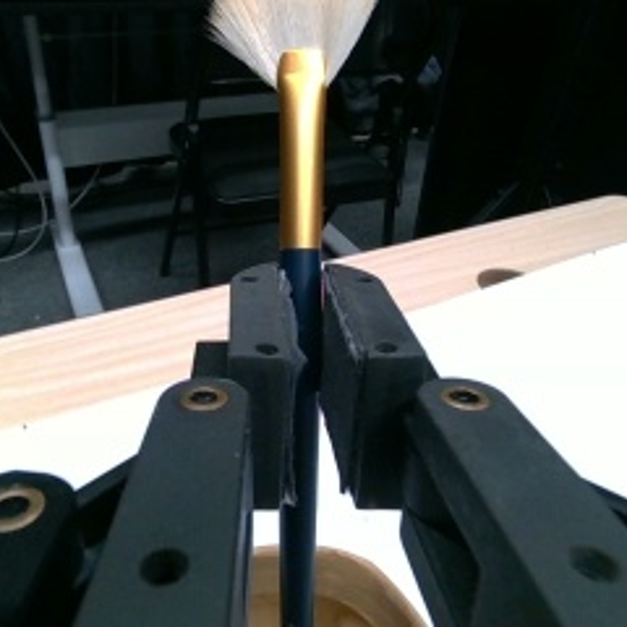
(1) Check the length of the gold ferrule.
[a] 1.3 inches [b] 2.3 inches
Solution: a
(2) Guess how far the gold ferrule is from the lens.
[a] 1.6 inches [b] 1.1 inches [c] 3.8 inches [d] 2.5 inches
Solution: c
